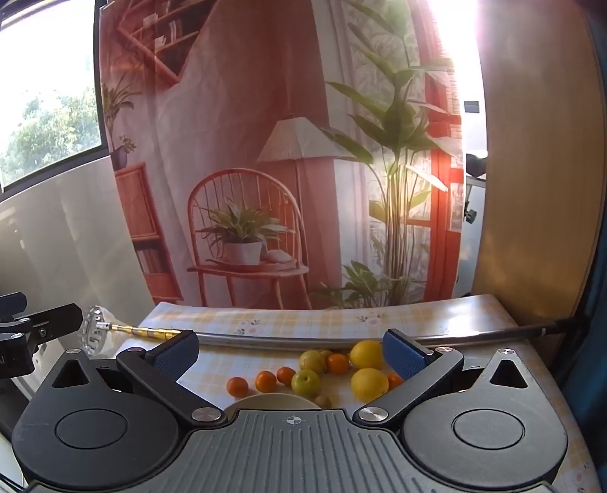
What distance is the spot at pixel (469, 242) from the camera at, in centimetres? 100.5 centimetres.
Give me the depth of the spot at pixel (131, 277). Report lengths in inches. 51.1 inches.
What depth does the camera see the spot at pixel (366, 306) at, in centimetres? 94.0 centimetres.
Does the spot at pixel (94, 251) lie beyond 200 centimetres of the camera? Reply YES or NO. NO.
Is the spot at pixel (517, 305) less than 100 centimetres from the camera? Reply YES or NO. YES.
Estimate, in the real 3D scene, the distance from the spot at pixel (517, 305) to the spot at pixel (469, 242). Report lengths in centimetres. 53.2 centimetres.
